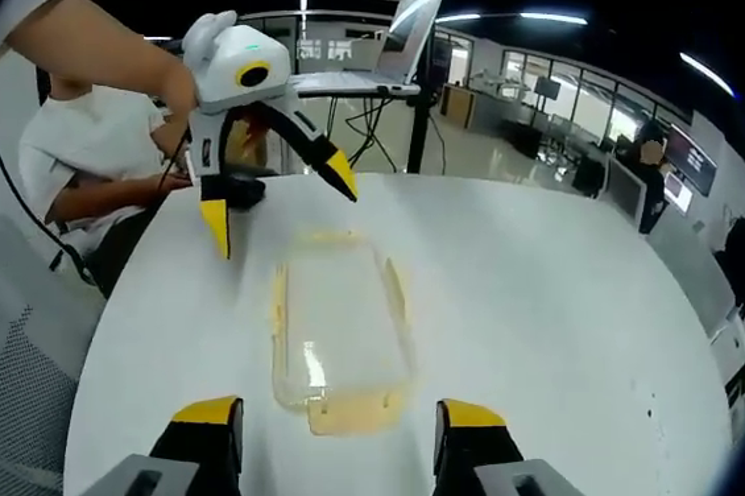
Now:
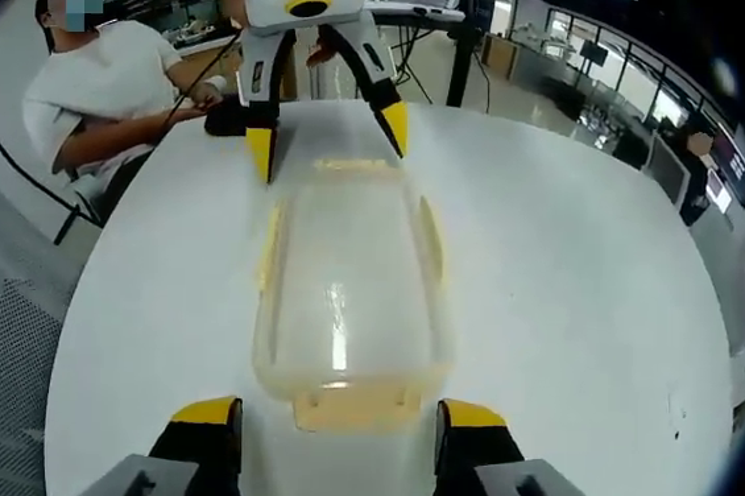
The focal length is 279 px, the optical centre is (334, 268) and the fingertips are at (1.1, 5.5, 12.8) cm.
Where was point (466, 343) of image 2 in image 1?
[429, 360]
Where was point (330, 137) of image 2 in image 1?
[305, 210]
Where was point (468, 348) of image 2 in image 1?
[432, 364]
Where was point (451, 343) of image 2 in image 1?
[418, 361]
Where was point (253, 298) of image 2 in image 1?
[265, 341]
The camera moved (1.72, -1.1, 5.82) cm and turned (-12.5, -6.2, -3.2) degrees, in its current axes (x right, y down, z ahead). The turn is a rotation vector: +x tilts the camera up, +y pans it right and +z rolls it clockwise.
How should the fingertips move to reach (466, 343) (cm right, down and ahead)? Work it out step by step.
Same point in image 1: (429, 360)
Lens distortion: too large to triangulate
Estimated depth ≈ 15.0 cm
Right of the camera ≈ 7.9 cm
Down from the camera ≈ 4.5 cm
Offset = (right, down, depth) - fingertips = (7.9, 4.5, 15.0) - (1.1, 5.5, 12.8) = (6.8, -1.0, 2.2) cm
Between the fingers? no
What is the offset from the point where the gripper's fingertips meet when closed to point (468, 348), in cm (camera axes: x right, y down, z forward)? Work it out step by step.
Same point in image 1: (432, 364)
Lens distortion: too large to triangulate
Estimated depth ≈ 14.8 cm
Right of the camera ≈ 8.0 cm
Down from the camera ≈ 4.8 cm
Offset = (right, down, depth) - fingertips = (8.0, 4.8, 14.8) - (1.1, 5.5, 12.8) = (6.9, -0.7, 2.0) cm
Between the fingers? no
